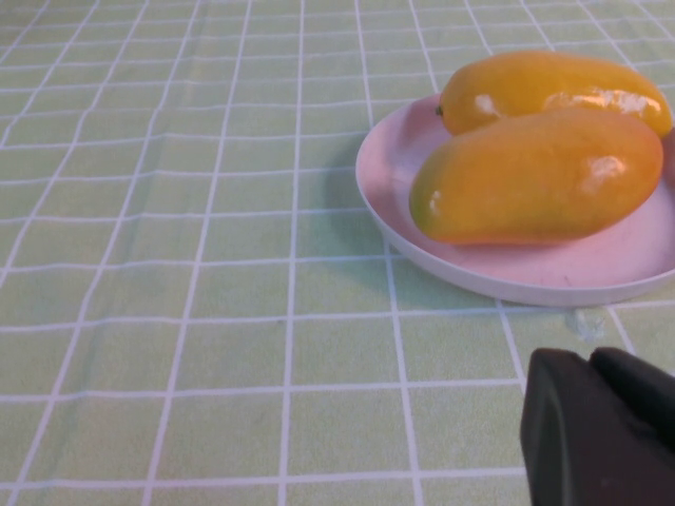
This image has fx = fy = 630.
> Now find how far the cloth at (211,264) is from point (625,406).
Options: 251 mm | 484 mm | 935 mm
251 mm
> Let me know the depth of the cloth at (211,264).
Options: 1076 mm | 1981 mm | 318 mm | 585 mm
318 mm
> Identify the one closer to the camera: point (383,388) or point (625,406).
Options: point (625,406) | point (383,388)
point (625,406)
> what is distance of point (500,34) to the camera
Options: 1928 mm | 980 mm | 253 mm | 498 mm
498 mm
